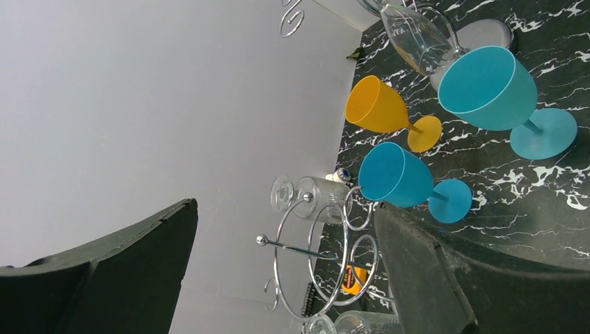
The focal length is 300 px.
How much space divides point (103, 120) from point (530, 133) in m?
0.710

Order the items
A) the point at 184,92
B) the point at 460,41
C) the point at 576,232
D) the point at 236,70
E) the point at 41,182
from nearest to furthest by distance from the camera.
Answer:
the point at 576,232 < the point at 41,182 < the point at 460,41 < the point at 184,92 < the point at 236,70

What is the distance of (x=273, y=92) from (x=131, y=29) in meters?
0.331

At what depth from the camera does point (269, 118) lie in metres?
0.739

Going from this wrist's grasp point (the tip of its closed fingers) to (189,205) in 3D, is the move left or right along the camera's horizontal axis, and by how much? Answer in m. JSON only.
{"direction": "left", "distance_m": 0.043}

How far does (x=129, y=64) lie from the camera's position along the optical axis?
599 millimetres

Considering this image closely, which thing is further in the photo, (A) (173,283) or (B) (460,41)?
(B) (460,41)

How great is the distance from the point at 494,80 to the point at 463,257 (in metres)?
0.371

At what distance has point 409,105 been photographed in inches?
25.27

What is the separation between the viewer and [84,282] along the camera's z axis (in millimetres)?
68

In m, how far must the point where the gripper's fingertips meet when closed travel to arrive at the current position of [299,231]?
0.608

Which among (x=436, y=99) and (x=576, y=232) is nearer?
(x=576, y=232)

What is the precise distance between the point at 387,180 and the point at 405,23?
8.49 inches

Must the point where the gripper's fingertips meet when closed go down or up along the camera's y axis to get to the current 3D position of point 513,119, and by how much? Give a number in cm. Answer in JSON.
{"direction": "up", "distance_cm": 7.5}

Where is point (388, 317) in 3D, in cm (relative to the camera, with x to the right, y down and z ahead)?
(11.4, 17.0, 34.4)

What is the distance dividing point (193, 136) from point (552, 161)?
24.10 inches

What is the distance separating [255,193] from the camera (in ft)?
2.298

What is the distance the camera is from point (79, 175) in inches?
21.37

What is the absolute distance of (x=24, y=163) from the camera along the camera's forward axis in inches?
19.94

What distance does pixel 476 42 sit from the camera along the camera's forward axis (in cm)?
51.4

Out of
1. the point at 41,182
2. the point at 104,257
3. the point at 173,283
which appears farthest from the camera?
the point at 41,182

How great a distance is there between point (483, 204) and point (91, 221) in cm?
65.9

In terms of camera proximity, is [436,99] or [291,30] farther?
[291,30]

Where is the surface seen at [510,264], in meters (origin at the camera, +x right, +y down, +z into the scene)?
(0.053, 0.023, 0.072)

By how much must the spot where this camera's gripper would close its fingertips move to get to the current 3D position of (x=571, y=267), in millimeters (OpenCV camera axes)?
(325, 94, 190)

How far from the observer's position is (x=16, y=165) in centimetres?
50.2

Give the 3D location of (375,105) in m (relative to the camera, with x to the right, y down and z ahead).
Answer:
(0.136, -0.102, 0.475)
